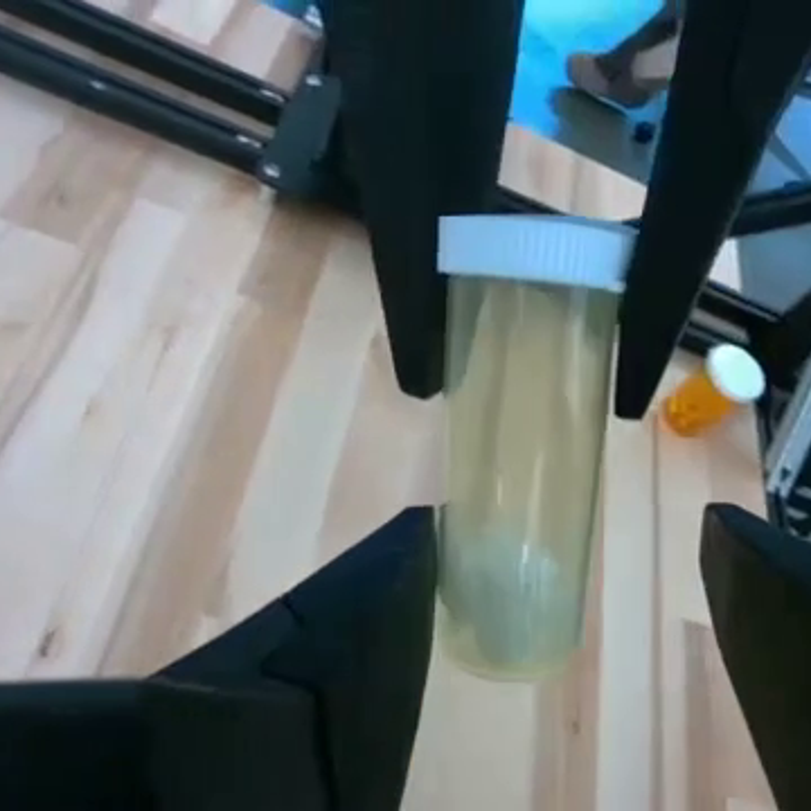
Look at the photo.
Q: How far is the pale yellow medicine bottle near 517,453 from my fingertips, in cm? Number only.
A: 2.1
